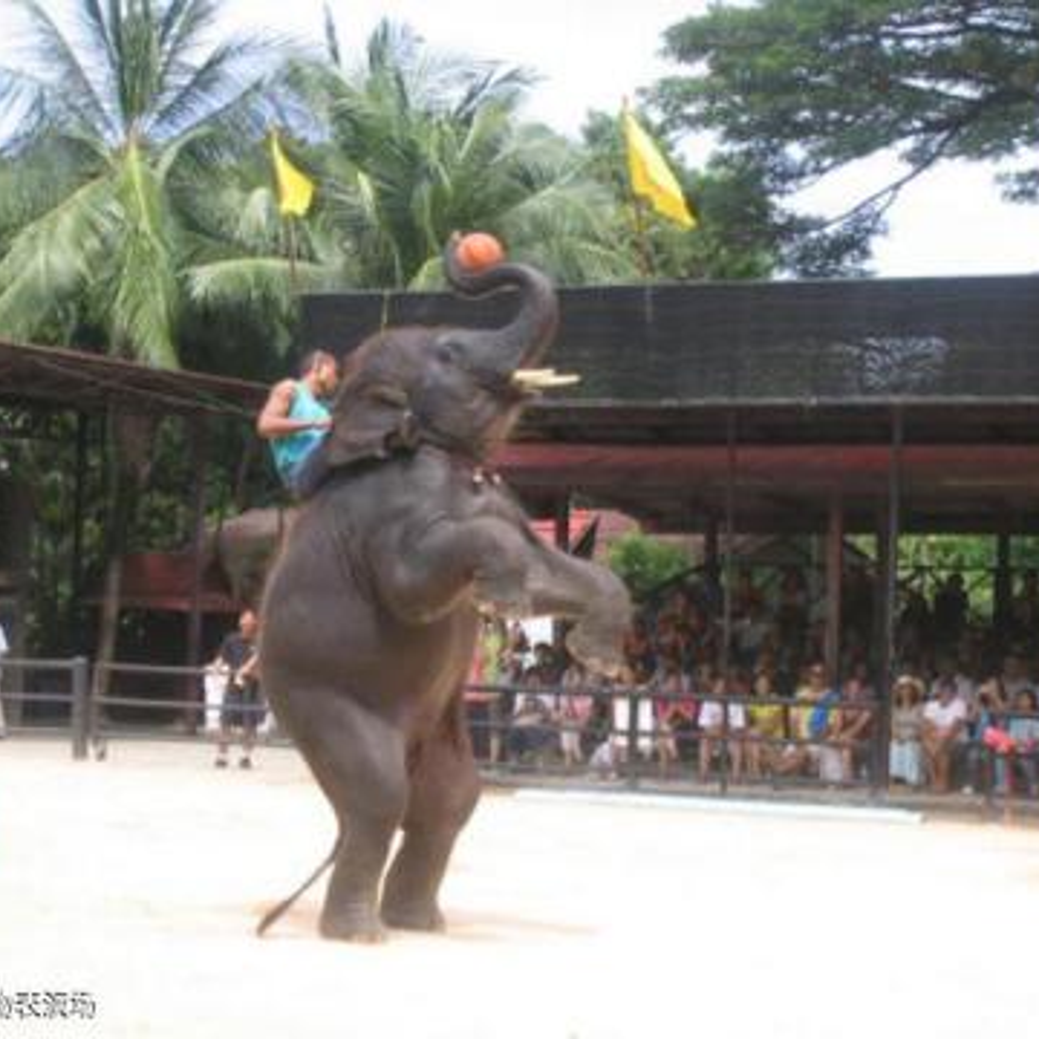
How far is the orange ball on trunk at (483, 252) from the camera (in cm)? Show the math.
Edge pixels: (453, 252), (505, 252)
Real size ≈ 19.5 cm
Size in pixels = 505 − 453 = 52 px
Focal length ≈ 2000 px
Depth = focal length × real size ÷ size in pixels = 2000 × 19.5 ÷ 52 = 750.0 cm
